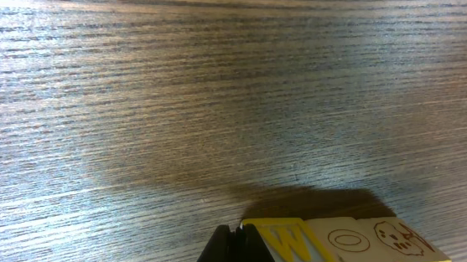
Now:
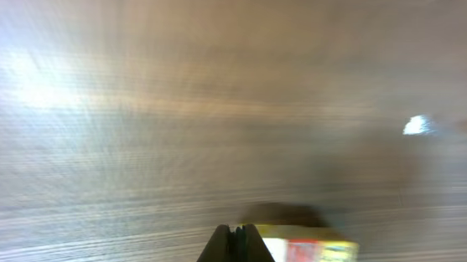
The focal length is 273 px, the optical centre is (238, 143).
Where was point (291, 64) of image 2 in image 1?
out of view
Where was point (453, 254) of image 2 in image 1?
out of view
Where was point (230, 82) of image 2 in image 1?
out of view
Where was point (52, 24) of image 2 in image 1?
out of view
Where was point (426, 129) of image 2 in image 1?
out of view
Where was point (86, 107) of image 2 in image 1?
out of view
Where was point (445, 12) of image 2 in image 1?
out of view
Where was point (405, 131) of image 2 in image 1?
out of view
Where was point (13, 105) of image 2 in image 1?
out of view
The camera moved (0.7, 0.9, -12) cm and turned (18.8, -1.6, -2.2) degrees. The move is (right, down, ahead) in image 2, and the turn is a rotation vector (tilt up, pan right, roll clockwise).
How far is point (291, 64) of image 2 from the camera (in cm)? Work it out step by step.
Same point in image 1: out of view, so can't triangulate
Depth by eye ≈ 21.7 cm
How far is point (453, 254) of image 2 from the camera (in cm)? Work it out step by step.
Same point in image 1: out of view, so can't triangulate
Depth by eye ≈ 27.9 cm
